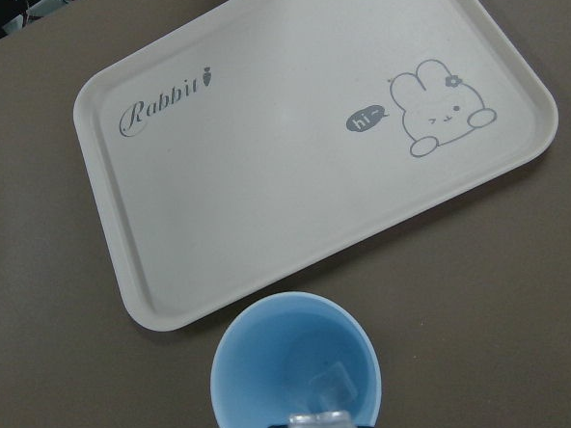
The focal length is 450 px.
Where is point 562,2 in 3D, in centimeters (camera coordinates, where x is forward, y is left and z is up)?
(30.5, -19.2, 14.6)

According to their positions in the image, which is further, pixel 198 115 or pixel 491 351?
pixel 198 115

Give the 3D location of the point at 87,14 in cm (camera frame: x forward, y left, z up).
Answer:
(41.1, 18.4, 18.5)

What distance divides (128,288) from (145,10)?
24.9 centimetres

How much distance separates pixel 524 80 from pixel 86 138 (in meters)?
0.328

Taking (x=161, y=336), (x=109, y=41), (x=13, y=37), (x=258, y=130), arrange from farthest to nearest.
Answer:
(x=13, y=37)
(x=109, y=41)
(x=258, y=130)
(x=161, y=336)

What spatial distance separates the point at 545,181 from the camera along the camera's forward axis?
277 mm

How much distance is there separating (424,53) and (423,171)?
9.0cm

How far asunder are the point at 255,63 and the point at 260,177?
0.098 metres

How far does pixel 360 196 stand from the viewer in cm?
30.1

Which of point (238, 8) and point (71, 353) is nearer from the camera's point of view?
point (71, 353)

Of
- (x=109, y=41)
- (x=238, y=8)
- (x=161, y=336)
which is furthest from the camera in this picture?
(x=109, y=41)

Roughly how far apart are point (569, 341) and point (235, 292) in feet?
0.655

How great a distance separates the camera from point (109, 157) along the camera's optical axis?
1.174ft

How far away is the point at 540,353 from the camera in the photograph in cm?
25.2

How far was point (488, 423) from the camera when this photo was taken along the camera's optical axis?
249mm

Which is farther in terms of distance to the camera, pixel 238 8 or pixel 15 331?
pixel 238 8

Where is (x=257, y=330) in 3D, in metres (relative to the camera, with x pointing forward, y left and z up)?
(0.228, 0.015, -0.059)

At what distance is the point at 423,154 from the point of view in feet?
0.978

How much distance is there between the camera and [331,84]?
330 mm

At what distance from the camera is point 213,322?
30.2 cm

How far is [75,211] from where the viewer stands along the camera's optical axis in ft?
1.159

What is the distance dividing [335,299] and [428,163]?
109 mm
